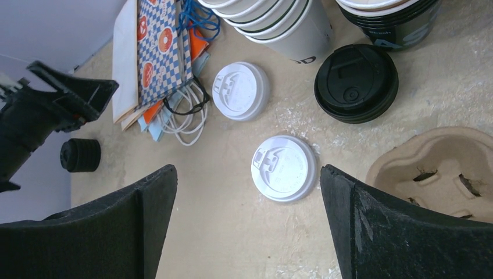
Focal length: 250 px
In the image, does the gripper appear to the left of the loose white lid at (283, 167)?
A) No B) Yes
B
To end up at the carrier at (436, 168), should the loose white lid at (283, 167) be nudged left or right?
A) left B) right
B
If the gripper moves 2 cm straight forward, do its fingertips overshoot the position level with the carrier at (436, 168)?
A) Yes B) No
B
